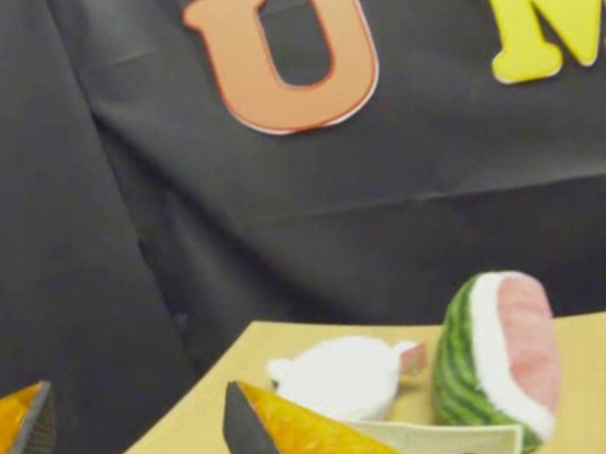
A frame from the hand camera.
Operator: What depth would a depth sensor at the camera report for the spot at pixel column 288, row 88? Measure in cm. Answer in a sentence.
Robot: The depth is 74.4 centimetres.
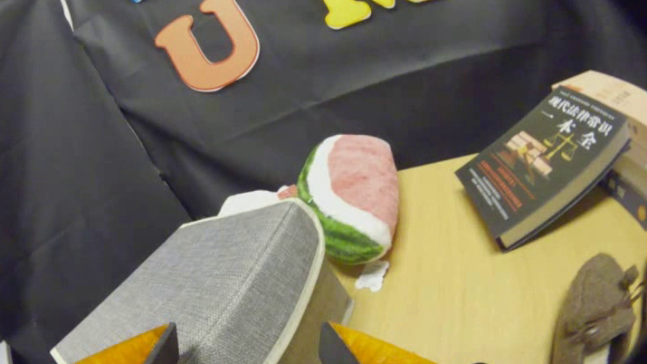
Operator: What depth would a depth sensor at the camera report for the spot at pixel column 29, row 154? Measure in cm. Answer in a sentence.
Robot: The depth is 57.4 centimetres.
